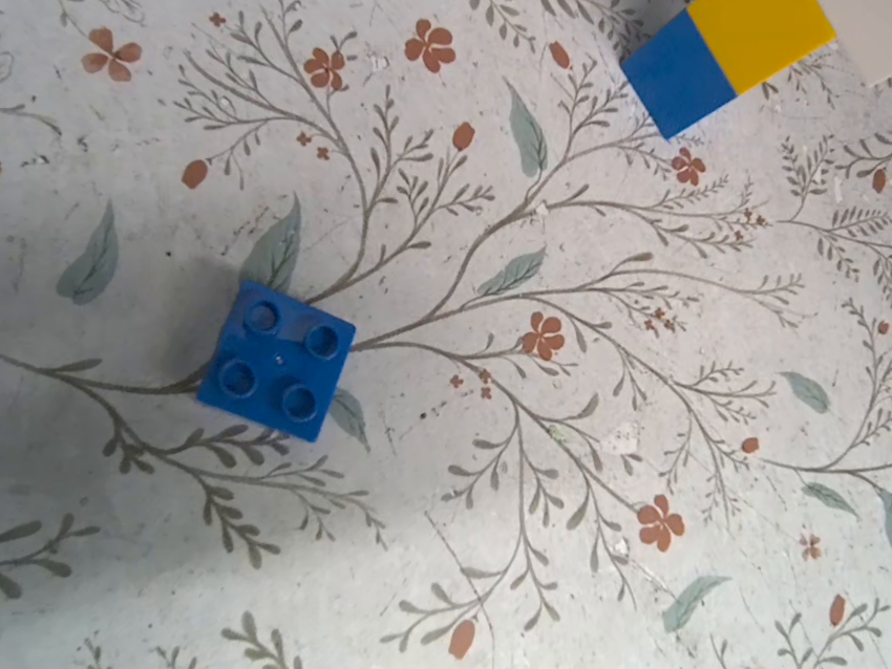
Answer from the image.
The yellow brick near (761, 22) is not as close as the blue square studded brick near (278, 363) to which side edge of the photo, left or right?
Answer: Left.
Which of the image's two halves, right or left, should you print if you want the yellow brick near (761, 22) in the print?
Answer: Right.
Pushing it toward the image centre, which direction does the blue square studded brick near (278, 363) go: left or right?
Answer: Right.
